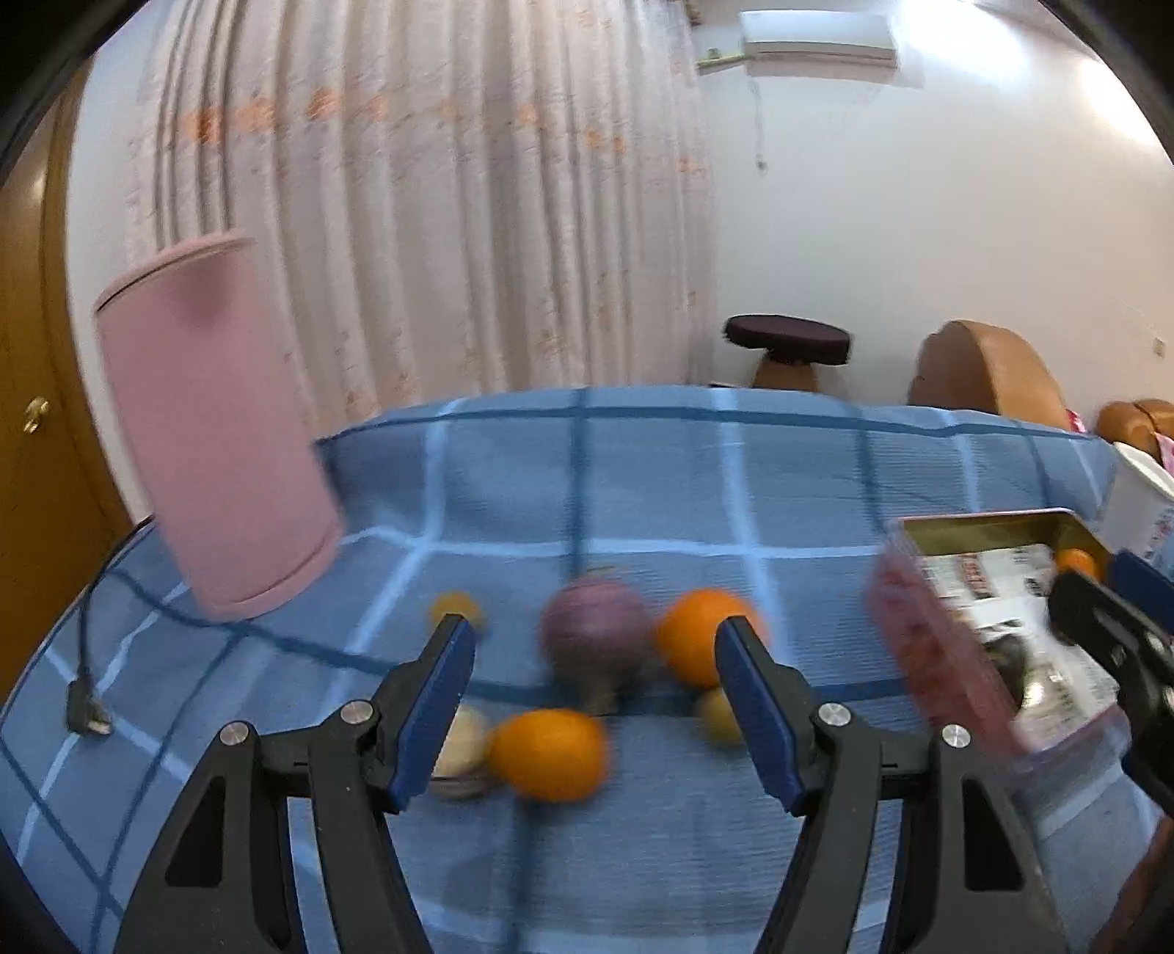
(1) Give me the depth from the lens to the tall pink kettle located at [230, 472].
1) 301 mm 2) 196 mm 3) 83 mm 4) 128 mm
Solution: 2
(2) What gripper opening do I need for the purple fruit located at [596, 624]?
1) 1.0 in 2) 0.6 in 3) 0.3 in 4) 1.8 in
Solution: 4
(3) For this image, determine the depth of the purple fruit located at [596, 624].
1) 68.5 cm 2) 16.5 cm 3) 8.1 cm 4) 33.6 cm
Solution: 2
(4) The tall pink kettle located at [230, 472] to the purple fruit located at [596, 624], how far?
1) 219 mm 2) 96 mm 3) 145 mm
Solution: 1
